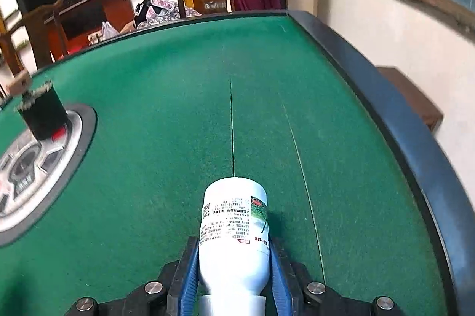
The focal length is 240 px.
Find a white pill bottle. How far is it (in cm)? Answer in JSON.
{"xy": [234, 231], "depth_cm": 10.0}
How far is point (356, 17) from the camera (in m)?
1.02
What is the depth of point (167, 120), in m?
0.21
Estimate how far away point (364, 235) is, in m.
0.13
